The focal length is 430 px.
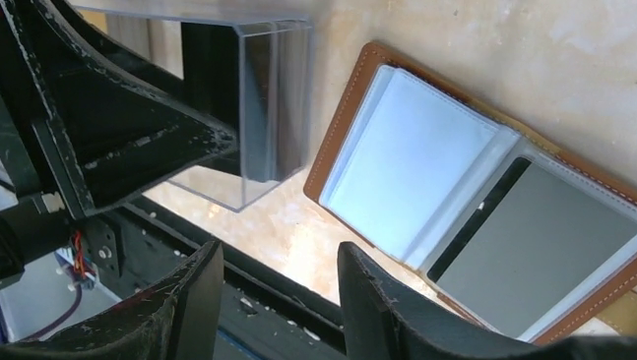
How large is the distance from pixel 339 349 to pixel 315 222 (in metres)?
0.103

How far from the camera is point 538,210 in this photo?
19.4 centimetres

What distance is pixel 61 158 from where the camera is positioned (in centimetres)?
16.1

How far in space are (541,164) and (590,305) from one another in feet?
0.229

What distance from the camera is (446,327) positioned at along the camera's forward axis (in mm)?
78

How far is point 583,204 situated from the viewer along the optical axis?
18.3cm

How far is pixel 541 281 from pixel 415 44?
12.6 cm

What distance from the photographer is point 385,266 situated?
0.860 ft

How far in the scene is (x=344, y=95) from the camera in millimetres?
232

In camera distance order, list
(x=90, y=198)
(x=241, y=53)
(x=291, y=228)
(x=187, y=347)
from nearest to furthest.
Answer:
(x=187, y=347) < (x=90, y=198) < (x=241, y=53) < (x=291, y=228)

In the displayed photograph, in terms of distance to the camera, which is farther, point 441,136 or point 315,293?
point 315,293

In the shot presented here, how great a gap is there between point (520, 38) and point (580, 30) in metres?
0.021

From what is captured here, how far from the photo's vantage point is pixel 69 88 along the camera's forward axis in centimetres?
15.8

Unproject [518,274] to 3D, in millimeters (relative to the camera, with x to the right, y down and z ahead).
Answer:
(95, 46, 208)

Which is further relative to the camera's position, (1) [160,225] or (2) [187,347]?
(1) [160,225]

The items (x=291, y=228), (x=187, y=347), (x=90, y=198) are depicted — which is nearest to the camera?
(x=187, y=347)

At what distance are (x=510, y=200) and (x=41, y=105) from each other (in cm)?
20.0

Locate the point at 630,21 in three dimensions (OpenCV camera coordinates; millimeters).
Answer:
(115, -59, 165)

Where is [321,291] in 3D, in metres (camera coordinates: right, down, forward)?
(0.002, 0.079, 0.301)

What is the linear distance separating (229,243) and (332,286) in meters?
0.093

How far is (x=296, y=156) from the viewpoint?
25.8cm

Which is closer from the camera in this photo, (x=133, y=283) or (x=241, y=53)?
(x=241, y=53)

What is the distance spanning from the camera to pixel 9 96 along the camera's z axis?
0.495 ft
